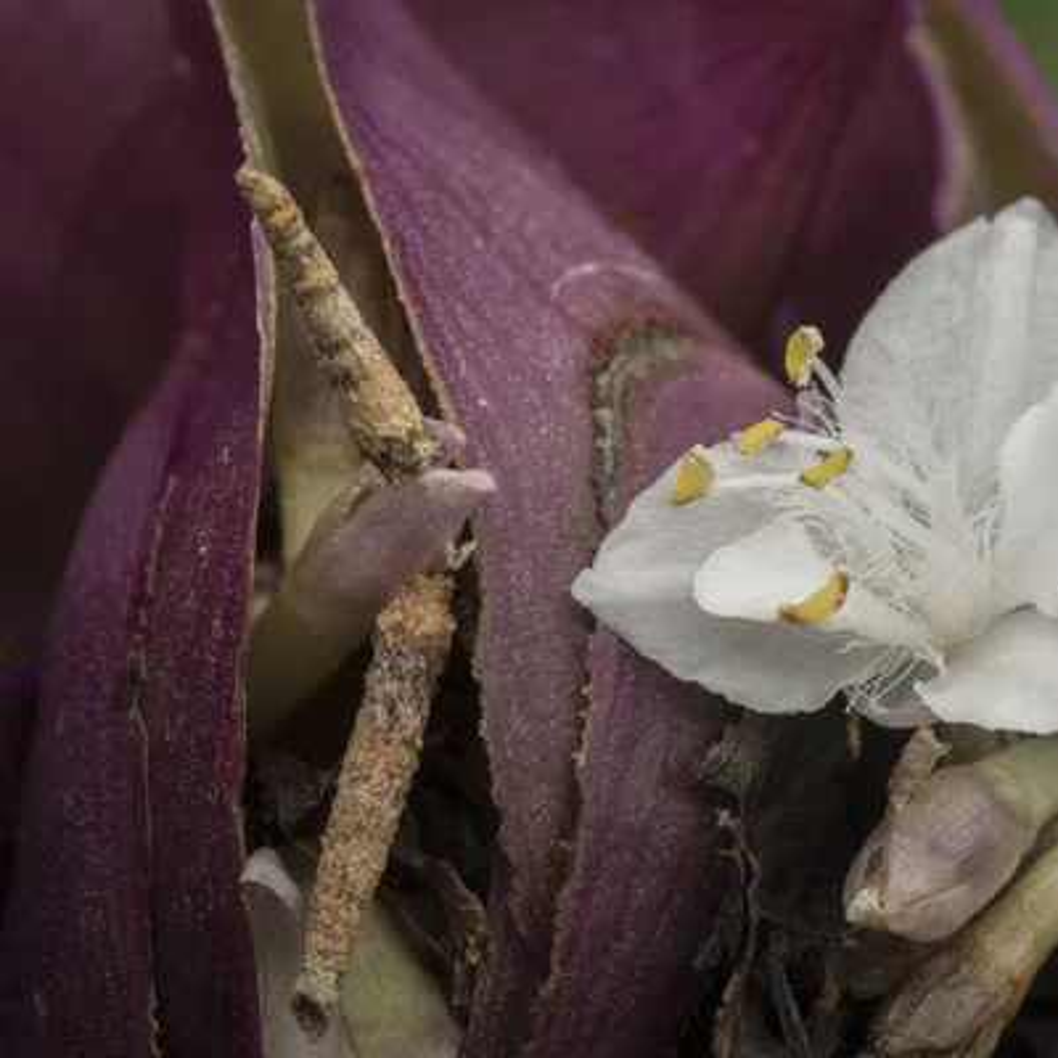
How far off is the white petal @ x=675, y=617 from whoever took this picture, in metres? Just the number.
0.074
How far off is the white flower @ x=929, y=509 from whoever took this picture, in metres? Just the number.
0.076
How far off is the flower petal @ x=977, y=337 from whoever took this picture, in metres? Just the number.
0.079
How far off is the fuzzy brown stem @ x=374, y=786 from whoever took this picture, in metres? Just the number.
0.071
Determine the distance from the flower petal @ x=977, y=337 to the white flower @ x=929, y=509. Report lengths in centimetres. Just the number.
0.5
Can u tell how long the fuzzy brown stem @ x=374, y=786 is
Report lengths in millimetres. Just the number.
11
